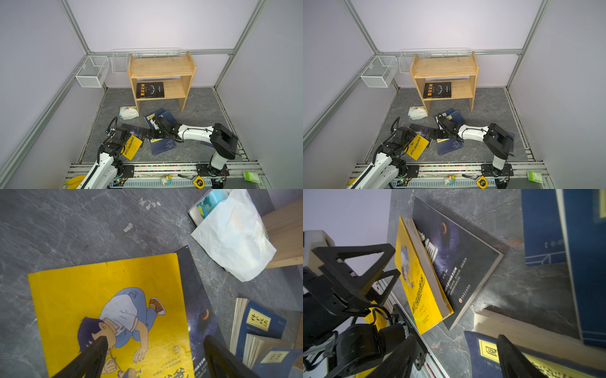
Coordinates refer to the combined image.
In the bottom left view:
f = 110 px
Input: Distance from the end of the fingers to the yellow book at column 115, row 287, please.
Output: Looks like 2.5 inches.
